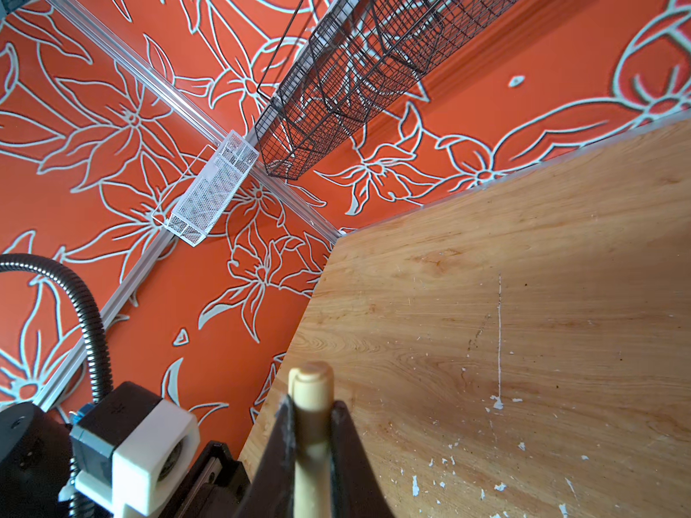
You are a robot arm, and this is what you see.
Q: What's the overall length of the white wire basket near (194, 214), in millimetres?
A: Approx. 288 mm
